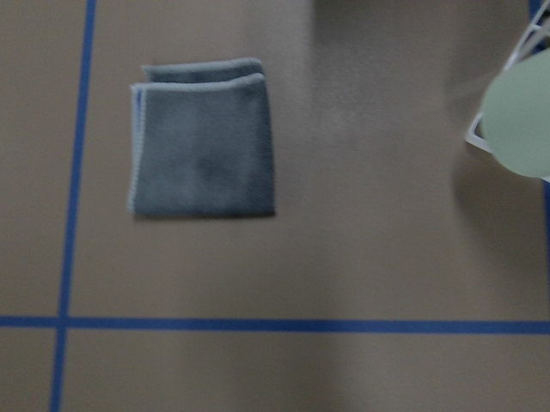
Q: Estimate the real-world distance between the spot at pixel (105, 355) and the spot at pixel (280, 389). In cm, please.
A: about 15.1 centimetres
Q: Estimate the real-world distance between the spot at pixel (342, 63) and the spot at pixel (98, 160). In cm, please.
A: about 23.4 centimetres
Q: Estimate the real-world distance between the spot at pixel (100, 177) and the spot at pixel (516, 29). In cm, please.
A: about 38.0 centimetres
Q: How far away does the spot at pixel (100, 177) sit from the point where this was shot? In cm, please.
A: about 35.8 centimetres
